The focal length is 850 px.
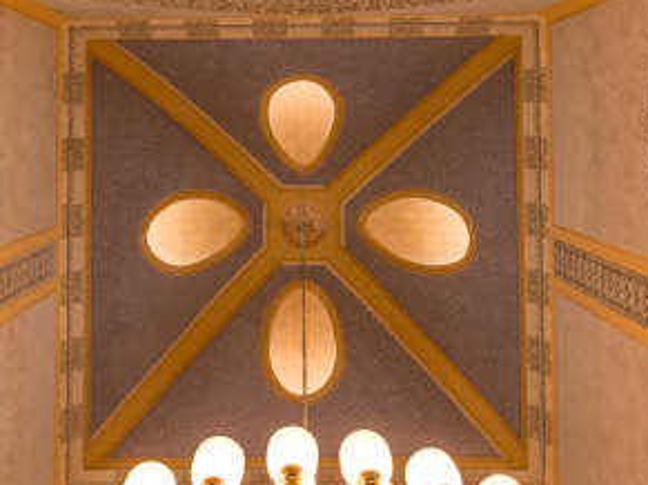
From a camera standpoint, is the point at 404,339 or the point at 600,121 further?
the point at 404,339

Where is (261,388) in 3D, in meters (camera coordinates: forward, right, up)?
(8.68, -0.64, -1.48)

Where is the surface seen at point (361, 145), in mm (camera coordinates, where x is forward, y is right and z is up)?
(8528, 372, 967)

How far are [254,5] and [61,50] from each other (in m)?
1.89

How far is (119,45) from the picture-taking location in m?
7.97

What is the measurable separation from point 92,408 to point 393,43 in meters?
4.57

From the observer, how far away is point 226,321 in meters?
8.66

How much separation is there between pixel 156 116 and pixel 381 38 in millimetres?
2282

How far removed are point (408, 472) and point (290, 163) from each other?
16.8 feet

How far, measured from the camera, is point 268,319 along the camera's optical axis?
28.7 ft

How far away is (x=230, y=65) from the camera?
816 cm

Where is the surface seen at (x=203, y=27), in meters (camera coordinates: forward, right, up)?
(7.95, -1.13, 2.02)

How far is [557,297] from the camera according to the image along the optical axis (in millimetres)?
8098

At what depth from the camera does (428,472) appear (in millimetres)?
3665

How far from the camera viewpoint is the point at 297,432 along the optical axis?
363 centimetres

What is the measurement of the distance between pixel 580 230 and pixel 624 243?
0.74 meters

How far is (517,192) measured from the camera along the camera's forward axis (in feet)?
27.0

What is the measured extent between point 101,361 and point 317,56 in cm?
365

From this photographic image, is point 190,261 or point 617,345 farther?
point 190,261

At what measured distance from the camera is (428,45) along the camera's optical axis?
8.08 meters
